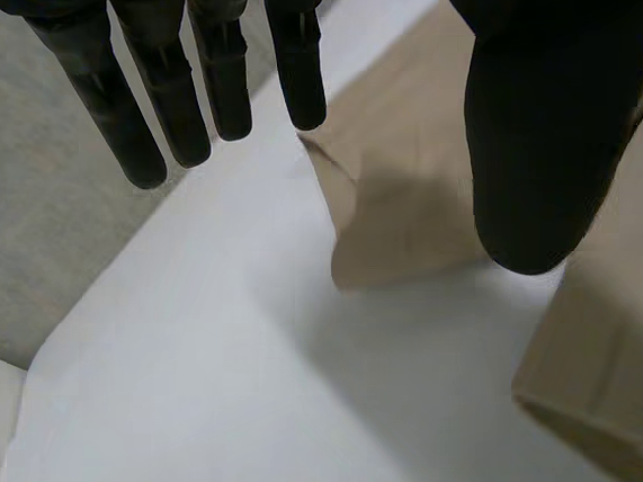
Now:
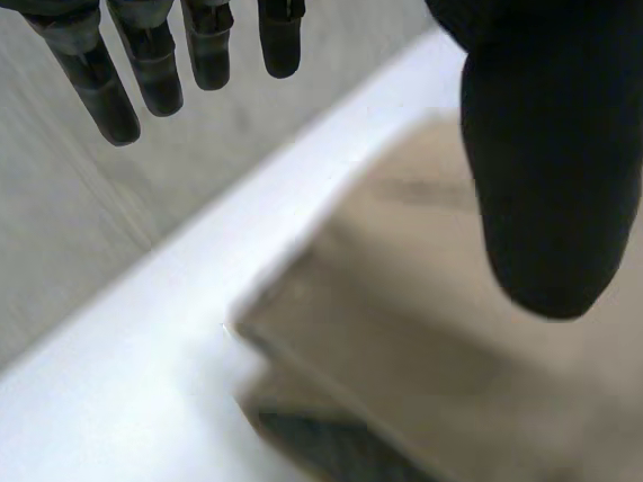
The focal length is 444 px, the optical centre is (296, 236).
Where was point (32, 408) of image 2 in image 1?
[225, 181]
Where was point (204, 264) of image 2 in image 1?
[340, 53]
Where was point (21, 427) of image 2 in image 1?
[223, 192]
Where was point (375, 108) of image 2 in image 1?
out of view
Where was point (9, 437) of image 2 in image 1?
[216, 200]
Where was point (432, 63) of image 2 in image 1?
out of view
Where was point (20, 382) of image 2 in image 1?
[204, 175]
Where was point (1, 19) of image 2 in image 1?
out of view
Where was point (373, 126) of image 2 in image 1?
out of view
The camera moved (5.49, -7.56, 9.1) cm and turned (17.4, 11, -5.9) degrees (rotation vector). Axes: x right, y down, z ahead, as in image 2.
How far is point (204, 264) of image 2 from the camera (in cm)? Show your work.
Same point in image 1: (340, 53)
Lens distortion: small
Corrected for the turn = (340, 53) rotated by (-17.4, -11, 5.9) degrees = (264, 198)
Parallax in y = 198 − 264 = -66 px
Pixels from centre = 198 − 236 = -38 px
Depth = (focal length × move down − pixels from centre × move ahead) / parallax = (444 × (-7.56) − (-38) × 9.1) / (-66) = (-3356.64 − (-345.8)) / (-66) = -3010.84 / (-66) = 45.6 cm
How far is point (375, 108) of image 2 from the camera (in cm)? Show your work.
Same point in image 1: out of view, so can't triangulate
Depth by eye ≈ 57.4 cm
